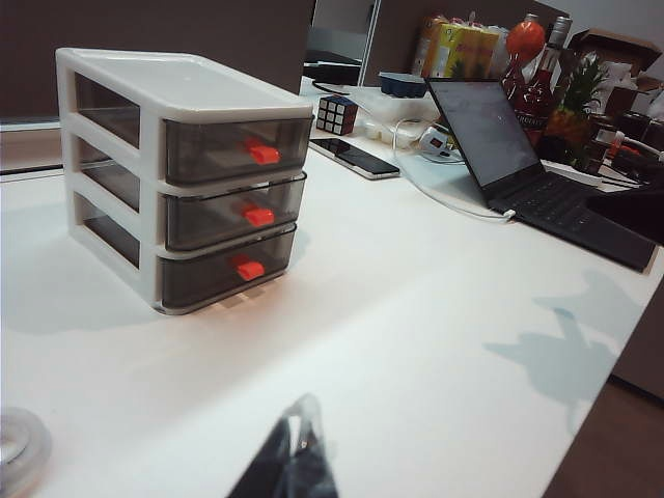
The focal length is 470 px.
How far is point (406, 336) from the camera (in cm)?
40.2
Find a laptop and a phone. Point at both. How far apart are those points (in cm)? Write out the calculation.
Laptop: at (547, 201), depth: about 76.0 cm
Phone: at (349, 156), depth: about 78.4 cm
Difference in the image plane: about 32.8 cm
Depth difference = 78.4 - 76.0 = 2.4 cm
Total distance = sqrt(difference in the image plane^2 + depth difference^2) = sqrt(32.8^2 + 2.4^2) = 32.9 cm
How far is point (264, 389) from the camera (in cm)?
31.9
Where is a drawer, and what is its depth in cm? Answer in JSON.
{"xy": [199, 279], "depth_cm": 36.4}
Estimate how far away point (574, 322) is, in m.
0.48
